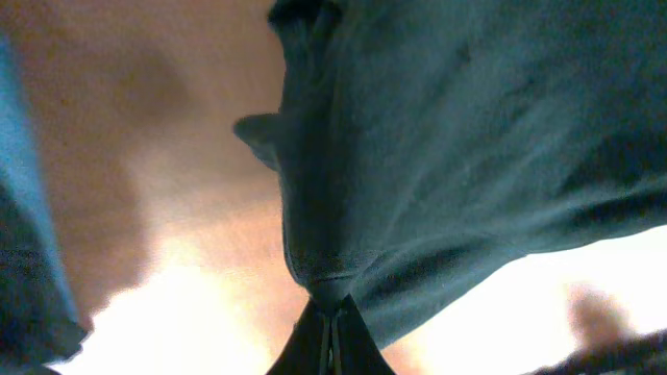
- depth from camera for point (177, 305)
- 33.2 cm
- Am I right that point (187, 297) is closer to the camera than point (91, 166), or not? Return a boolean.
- False
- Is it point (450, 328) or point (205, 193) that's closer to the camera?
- Point (205, 193)
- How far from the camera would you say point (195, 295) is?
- 33.1 cm
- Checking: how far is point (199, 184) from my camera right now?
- 30.0 cm
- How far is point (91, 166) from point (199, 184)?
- 8.7 cm
